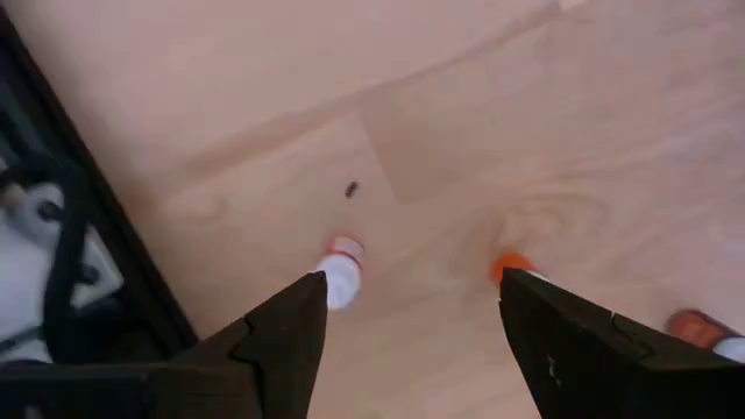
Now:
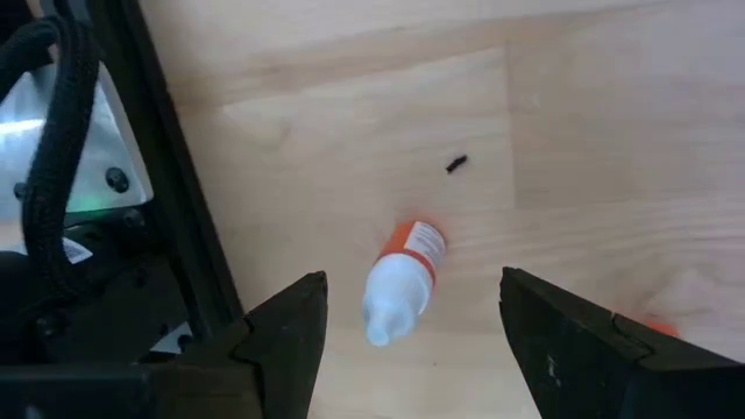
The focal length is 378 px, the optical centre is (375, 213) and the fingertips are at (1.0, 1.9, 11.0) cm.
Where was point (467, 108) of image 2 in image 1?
[346, 153]
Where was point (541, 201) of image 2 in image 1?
[414, 196]
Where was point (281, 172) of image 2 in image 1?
[224, 236]
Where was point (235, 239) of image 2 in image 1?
[200, 301]
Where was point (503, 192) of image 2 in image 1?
[388, 198]
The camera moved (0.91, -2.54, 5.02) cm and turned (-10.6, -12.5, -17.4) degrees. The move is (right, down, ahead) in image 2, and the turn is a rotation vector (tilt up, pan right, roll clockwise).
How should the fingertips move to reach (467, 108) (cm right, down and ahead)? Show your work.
In image 1: (346, 153)
Lens distortion: small
Corrected for the turn = (346, 153) rotated by (10.6, 12.5, 17.4) degrees = (460, 84)
Disparity in y = 84 - 108 = -24 px
Pixels from centre = 84 - 213 = -129 px
Depth = (focal length · move down - pixels from centre · move ahead) / disparity = (378 · (-2.54) - (-129) · 5.02) / (-24) = (-960.12 - (-647.58)) / (-24) = -312.54 / (-24) = 13.0 cm
Right of the camera = (x - centre x) · depth / focal length = (467 - 375) · 13.0 / 378 = 3.2 cm
Down from the camera = (y - centre y) · depth / focal length = (108 - 213) · 13.0 / 378 = -3.6 cm
Offset = (right, down, depth) - fingertips = (3.2, -3.6, 13.0) - (1.0, 1.9, 11.0) = (2.2, -5.5, 2.0) cm
Is that point where the fingertips would close? no
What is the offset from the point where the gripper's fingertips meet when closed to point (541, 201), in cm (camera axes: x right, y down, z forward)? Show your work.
In image 1: (414, 196)
Lens distortion: small
Corrected for the turn = (414, 196) rotated by (10.6, 12.5, 17.4) degrees = (516, 149)
Disparity in y = 149 - 201 = -52 px
Pixels from centre = 149 - 213 = -64 px
Depth = (focal length · move down - pixels from centre · move ahead) / disparity = (378 · (-2.54) - (-64) · 5.02) / (-52) = (-960.12 - (-321.28)) / (-52) = -638.84 / (-52) = 12.3 cm
Right of the camera = (x - centre x) · depth / focal length = (541 - 375) · 12.3 / 378 = 5.4 cm
Down from the camera = (y - centre y) · depth / focal length = (201 - 213) · 12.3 / 378 = -0.4 cm
Offset = (right, down, depth) - fingertips = (5.4, -0.4, 12.3) - (1.0, 1.9, 11.0) = (4.4, -2.3, 1.3) cm
Is that point where the fingertips would close? no
